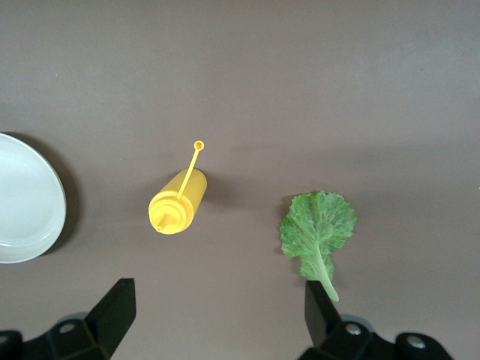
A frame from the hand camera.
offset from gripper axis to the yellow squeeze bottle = left: 5.7 cm, up: 1.8 cm
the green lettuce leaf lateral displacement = right: 12.8 cm
